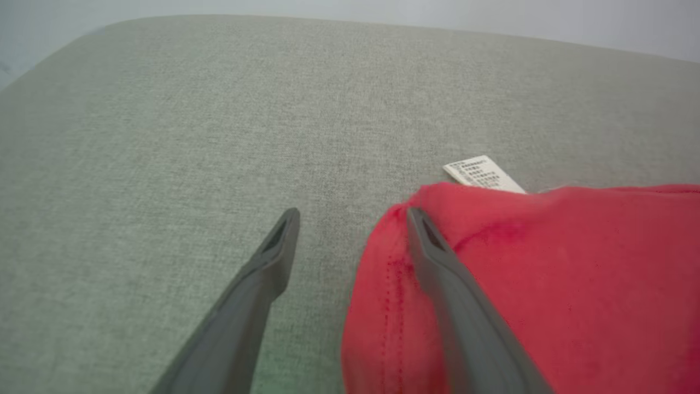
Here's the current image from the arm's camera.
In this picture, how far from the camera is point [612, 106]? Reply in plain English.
That's 18.1 centimetres.
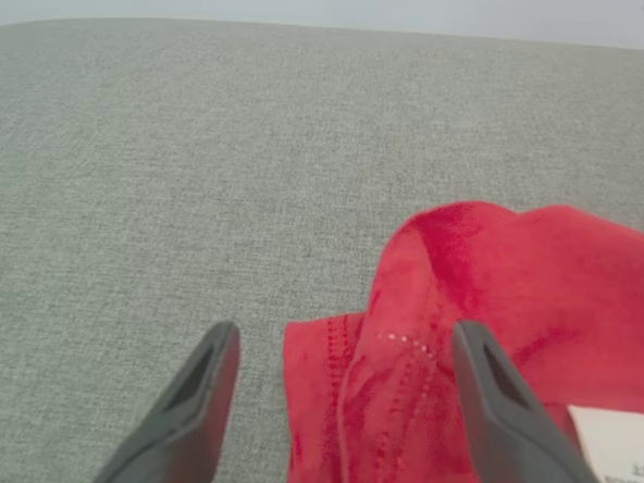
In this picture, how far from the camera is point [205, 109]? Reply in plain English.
That's 27.5 centimetres.
